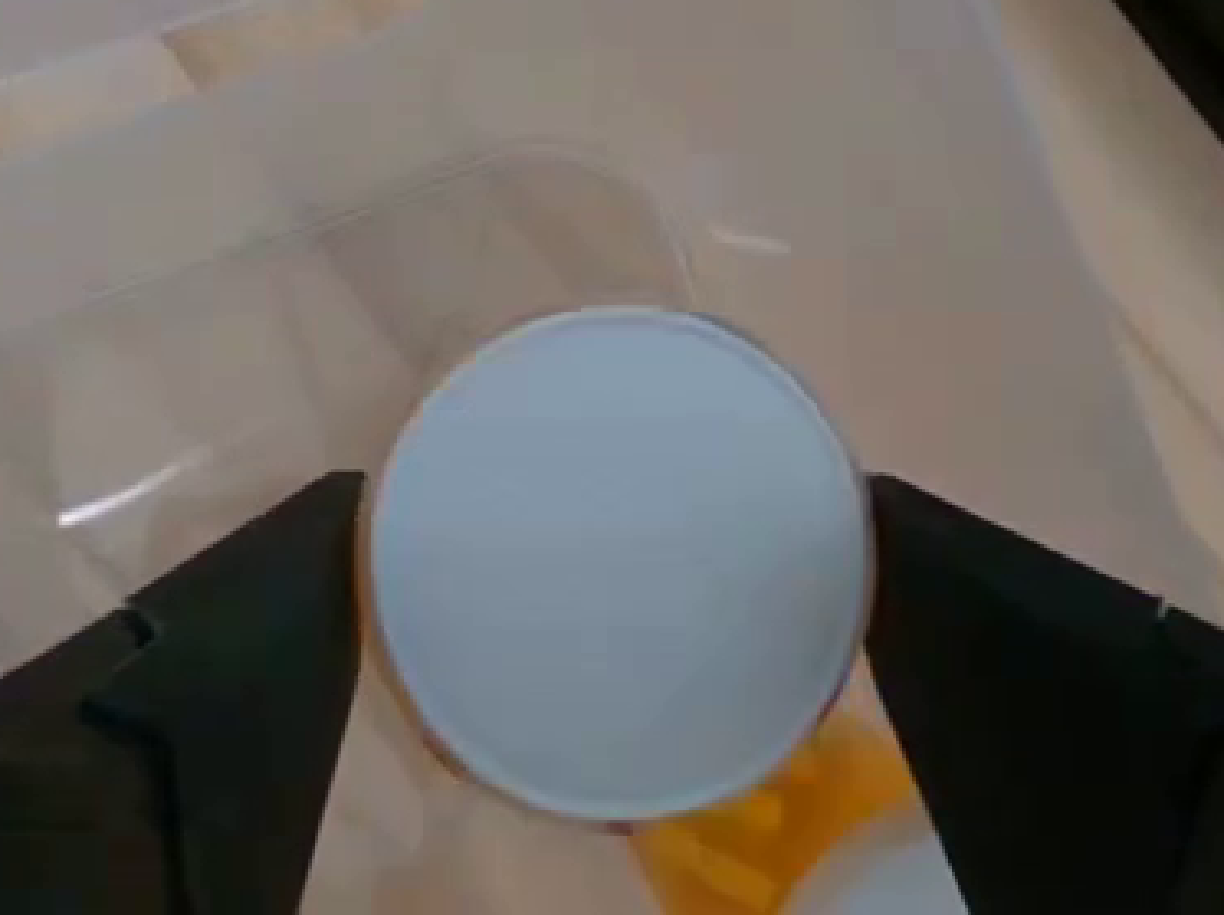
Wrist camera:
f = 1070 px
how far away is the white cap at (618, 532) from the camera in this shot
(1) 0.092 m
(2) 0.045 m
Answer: 1
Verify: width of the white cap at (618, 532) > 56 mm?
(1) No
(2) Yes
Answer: 1
